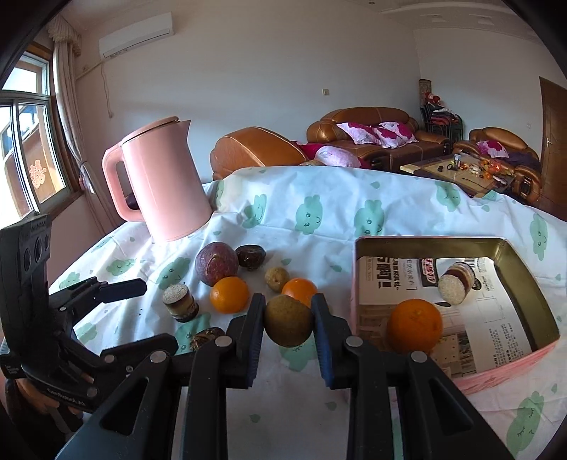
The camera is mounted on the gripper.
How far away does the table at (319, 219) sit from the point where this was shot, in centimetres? 31.7 cm
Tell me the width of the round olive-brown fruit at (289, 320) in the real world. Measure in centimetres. 2.6 cm
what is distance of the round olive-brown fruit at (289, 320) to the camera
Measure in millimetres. 102 mm
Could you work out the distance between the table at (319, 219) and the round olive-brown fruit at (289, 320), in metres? 0.232 m
